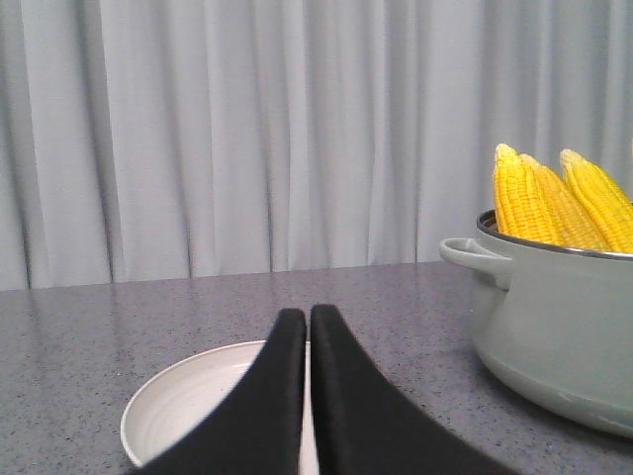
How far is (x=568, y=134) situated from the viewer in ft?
2.692

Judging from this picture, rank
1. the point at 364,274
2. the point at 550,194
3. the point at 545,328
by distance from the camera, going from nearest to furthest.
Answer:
1. the point at 545,328
2. the point at 550,194
3. the point at 364,274

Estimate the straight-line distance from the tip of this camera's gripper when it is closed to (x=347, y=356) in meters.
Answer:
0.030

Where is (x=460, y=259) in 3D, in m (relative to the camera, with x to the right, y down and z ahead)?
(0.119, 0.032, 0.377)

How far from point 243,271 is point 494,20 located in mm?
557

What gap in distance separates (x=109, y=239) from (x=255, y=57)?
0.363m

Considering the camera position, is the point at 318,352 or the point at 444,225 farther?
the point at 444,225

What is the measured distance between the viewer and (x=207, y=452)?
64mm

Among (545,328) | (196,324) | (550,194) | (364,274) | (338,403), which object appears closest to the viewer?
(338,403)

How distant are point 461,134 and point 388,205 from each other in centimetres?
16.0

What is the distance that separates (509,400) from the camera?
1.305ft

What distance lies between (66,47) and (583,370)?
2.416ft

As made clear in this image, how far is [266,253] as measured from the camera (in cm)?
79.8

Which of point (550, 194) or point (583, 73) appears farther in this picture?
point (583, 73)

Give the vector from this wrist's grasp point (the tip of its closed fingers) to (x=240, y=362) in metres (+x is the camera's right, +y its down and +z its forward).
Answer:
(-0.058, 0.101, 0.328)

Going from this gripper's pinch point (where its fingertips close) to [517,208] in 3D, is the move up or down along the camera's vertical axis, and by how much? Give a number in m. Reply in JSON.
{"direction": "up", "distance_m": 0.039}

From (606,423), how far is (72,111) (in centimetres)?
72.9

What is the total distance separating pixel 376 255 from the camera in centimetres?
81.0

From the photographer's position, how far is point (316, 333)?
0.102m

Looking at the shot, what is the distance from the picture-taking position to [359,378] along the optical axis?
85mm

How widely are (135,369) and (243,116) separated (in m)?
0.416

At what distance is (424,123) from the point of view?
787mm

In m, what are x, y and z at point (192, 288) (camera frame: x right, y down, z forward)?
(-0.164, 0.103, 0.725)

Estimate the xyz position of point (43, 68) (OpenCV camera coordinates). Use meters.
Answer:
(-0.372, -0.213, 0.711)

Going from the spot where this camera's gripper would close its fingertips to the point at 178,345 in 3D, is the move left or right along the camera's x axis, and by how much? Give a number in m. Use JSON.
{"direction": "left", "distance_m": 0.134}

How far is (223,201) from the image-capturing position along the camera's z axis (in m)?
0.768

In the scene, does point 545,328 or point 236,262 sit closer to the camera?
point 545,328
